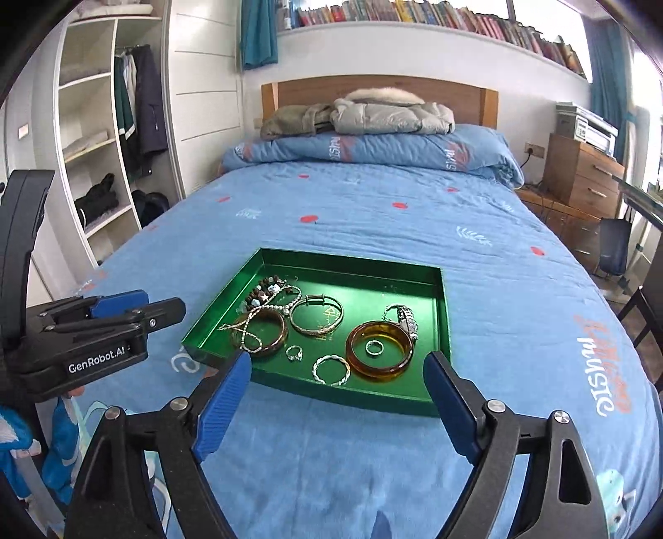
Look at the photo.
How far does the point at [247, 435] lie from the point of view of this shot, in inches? 8.1 inches
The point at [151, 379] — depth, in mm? 246 millimetres
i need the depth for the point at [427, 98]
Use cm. 118.7 centimetres
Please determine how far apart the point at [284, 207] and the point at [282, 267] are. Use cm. 29.7 centimetres
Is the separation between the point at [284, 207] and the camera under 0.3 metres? no
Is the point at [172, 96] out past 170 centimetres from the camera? no
